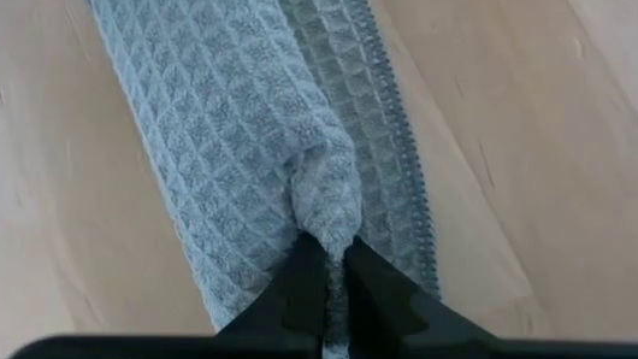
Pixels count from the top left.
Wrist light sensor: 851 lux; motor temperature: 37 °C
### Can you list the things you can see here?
cloth, wooden surface, black gripper

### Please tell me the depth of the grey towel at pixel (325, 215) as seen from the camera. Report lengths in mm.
95 millimeters

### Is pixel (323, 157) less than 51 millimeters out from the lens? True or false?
False

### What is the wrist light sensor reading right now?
The wrist light sensor reads 851 lux.

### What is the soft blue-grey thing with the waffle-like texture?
It looks like a folded cloth or towel.

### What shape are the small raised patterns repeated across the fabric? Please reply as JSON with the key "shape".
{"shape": "diamond"}

